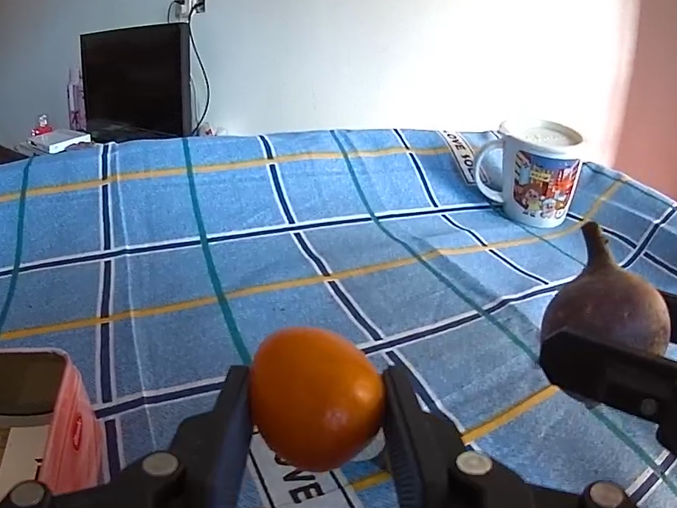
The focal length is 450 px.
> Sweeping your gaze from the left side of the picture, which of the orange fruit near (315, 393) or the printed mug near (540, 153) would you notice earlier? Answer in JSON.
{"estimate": "the orange fruit"}
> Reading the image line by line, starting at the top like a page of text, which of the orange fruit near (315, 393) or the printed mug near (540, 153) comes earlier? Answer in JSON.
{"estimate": "the printed mug"}
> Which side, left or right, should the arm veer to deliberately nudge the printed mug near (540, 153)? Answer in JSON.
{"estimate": "right"}
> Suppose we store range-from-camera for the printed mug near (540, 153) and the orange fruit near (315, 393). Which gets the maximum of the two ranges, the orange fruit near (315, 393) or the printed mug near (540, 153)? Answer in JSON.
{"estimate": "the printed mug"}
